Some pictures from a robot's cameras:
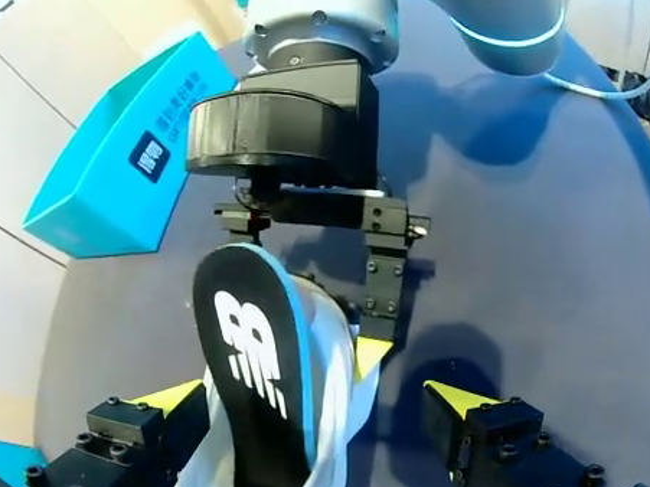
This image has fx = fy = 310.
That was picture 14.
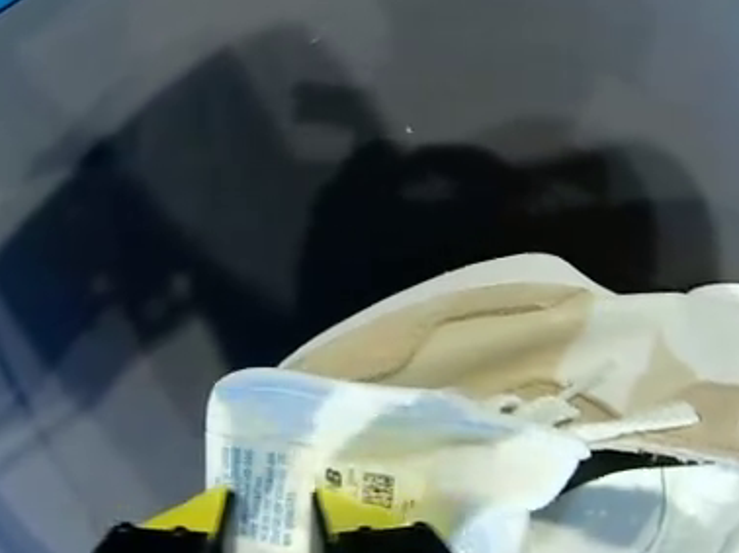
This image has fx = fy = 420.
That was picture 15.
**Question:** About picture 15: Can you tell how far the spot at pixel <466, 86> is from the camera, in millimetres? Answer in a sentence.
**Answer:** The distance from the camera to the spot at pixel <466, 86> is 153 millimeters.

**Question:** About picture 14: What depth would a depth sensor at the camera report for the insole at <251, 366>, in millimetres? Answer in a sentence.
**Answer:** Relative to the camera, the insole at <251, 366> sits at a depth of 124 millimeters.

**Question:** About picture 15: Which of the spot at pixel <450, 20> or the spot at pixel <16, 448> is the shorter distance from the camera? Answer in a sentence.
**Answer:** For the spot at pixel <450, 20> versus the spot at pixel <16, 448>, closer to the camera is the spot at pixel <450, 20>.

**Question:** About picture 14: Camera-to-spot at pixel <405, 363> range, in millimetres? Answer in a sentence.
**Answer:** From the lens, the spot at pixel <405, 363> is about 198 millimeters away.

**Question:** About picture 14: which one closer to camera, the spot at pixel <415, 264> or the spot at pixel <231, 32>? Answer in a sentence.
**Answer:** Weighing the spot at pixel <415, 264> against the spot at pixel <231, 32> for camera distance, the nearer is the spot at pixel <415, 264>.

